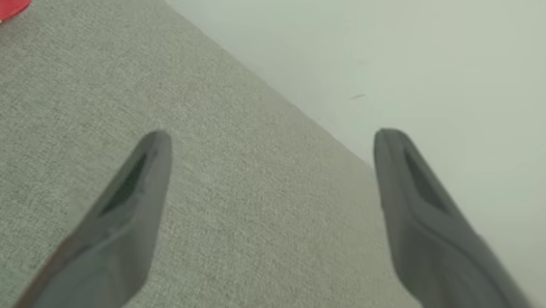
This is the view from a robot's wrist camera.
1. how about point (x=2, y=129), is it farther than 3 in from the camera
Yes
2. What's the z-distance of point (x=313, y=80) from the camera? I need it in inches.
25.5 in, roughly.
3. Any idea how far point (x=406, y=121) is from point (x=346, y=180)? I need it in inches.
They're about 10.2 in apart.
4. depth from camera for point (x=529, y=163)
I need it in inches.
Maybe 28.4 in.
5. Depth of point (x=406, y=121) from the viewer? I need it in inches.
26.7 in from the camera.
